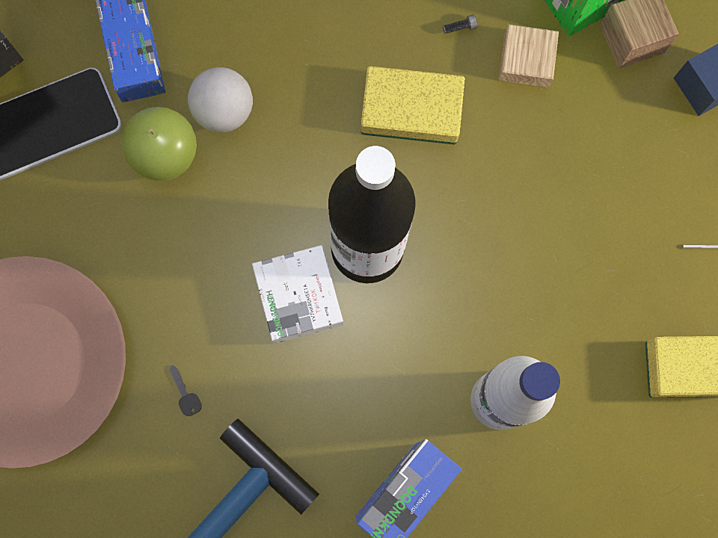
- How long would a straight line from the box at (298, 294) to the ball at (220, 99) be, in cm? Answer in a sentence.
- Between the box at (298, 294) and the ball at (220, 99), the distance is 21.1 cm.
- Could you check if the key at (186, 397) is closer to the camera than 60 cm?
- no
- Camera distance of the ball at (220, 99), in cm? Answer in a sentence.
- The camera is separated from the ball at (220, 99) by 106.2 cm.
